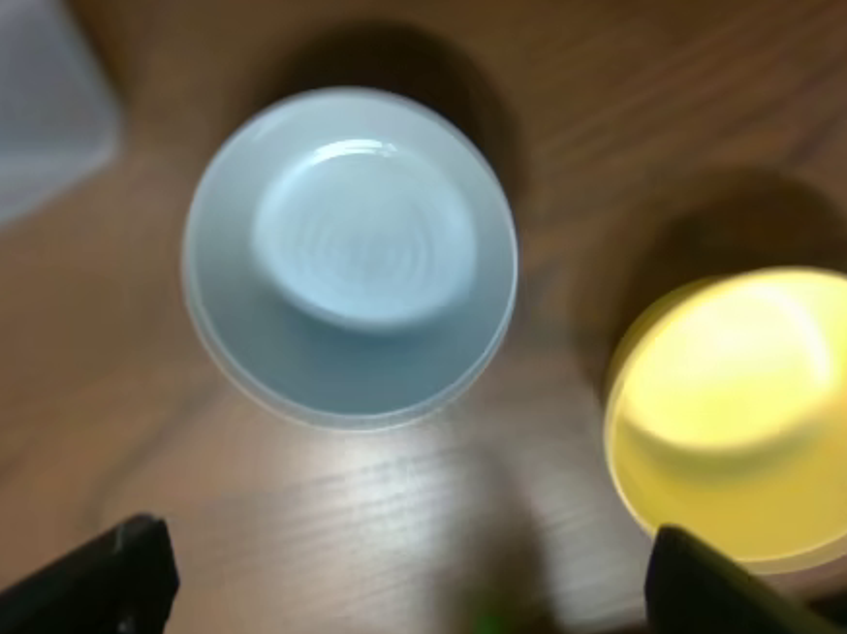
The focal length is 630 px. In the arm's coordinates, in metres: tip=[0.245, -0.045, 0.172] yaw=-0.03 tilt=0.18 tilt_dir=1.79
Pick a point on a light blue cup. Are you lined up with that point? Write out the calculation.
Light blue cup: at (353, 254)
Spot straight below the gripper: (423, 318)
Offset right in the image ≈ -0.030 m
Offset up in the image ≈ 0.027 m
Image right, in the arm's axes = (cos(yaw), sin(yaw)) = (cos(-0.03), sin(-0.03)) = (1.000, -0.030)
Image up, in the arm's axes = (-sin(yaw), cos(yaw)) = (0.030, 1.000)
Move = offset right × image right + offset up × image up = -0.030 × (1.000, -0.030) + 0.027 × (0.030, 1.000) = (-0.029, 0.028) m
Goal = tip + move = (0.245, -0.045) + (-0.029, 0.028) = (0.216, -0.017) m
Length of the move = √((-0.029)² + 0.028²) = 0.040 m
Lined up (within 0.02 m)? 0.040 ≥ 0.02, so no
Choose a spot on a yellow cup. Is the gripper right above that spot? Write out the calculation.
Yellow cup: at (780, 412)
Spot straight below the gripper: (423, 318)
Offset right in the image ≈ 0.157 m
Offset up in the image ≈ -0.038 m
Image right, in the arm's axes = (cos(yaw), sin(yaw)) = (cos(-0.03), sin(-0.03)) = (1.000, -0.030)
Image up, in the arm's axes = (-sin(yaw), cos(yaw)) = (0.030, 1.000)
Move = offset right × image right + offset up × image up = 0.157 × (1.000, -0.030) + (-0.038) × (0.030, 1.000) = (0.156, -0.043) m
Goal = tip + move = (0.245, -0.045) + (0.156, -0.043) = (0.401, -0.088) m
Length of the move = √(0.156² + (-0.043)²) = 0.162 m
Lined up (within 0.02 m)? 0.162 ≥ 0.02, so no
